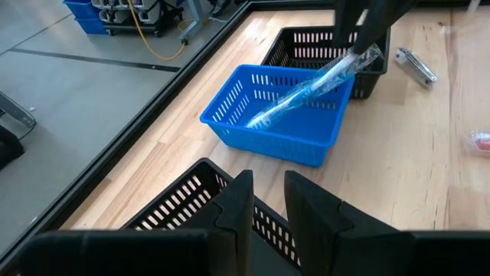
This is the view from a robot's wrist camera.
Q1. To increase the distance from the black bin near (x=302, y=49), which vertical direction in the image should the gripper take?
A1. down

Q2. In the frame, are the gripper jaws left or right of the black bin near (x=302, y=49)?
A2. left

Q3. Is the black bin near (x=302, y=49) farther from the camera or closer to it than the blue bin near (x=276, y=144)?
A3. farther

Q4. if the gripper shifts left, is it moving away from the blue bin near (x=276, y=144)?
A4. Yes

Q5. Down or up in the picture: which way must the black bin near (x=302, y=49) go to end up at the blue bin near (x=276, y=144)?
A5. down

